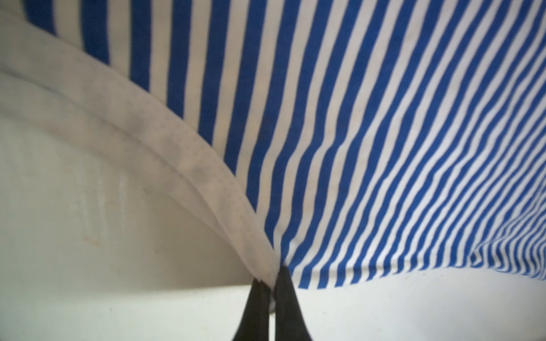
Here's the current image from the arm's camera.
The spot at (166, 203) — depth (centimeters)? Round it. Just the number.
7

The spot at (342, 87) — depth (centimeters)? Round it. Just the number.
7

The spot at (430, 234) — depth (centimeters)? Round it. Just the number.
11

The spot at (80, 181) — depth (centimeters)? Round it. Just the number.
6

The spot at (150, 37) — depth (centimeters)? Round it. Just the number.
5

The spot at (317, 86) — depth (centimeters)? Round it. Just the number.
7

